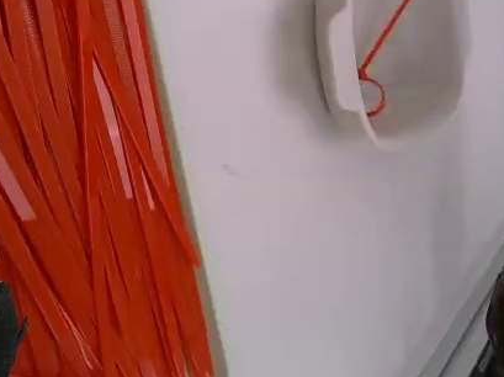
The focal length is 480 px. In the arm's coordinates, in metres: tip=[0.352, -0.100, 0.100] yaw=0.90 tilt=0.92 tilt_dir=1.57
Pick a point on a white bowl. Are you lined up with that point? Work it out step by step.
White bowl: pixel (419, 64)
Going straight down, the gripper lands at: (23, 234)
Error right in the image ≈ 0.353 m
Error up in the image ≈ 0.113 m
Image right, in the arm's axes = (cos(yaw), sin(yaw)) = (cos(0.90), sin(0.90)) = (0.622, 0.783)
Image up, in the arm's axes = (-sin(yaw), cos(yaw)) = (-0.783, 0.622)
Move = error right * image right + error up * image up = 0.353 * (0.622, 0.783) + 0.113 * (-0.783, 0.622) = (0.131, 0.347) m
New position = tip + move = (0.352, -0.100) + (0.131, 0.347) = (0.483, 0.247) m
Distance to move = sqrt(0.131^2 + 0.347^2) = 0.371 m
Lined up (within 0.02 m)? 0.371 >= 0.02, so no
